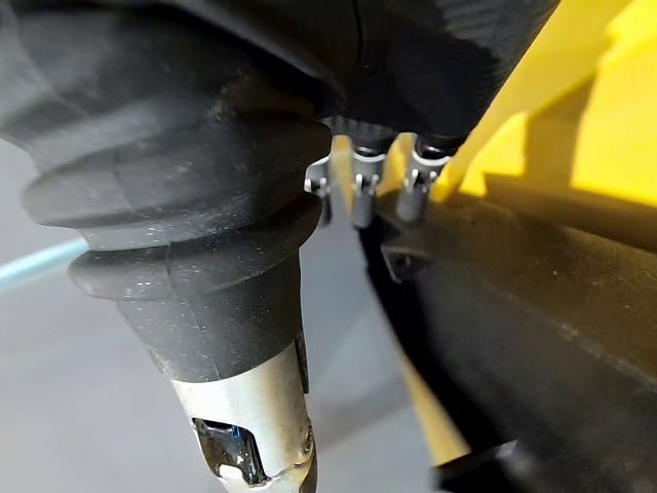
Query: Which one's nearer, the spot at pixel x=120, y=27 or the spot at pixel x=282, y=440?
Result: spot at pixel x=120, y=27
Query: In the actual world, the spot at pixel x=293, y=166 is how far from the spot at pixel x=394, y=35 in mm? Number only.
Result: 35
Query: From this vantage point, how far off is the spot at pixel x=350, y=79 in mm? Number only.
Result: 74
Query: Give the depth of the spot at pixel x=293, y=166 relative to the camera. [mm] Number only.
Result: 65
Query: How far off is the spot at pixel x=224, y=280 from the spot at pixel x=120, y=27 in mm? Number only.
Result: 44
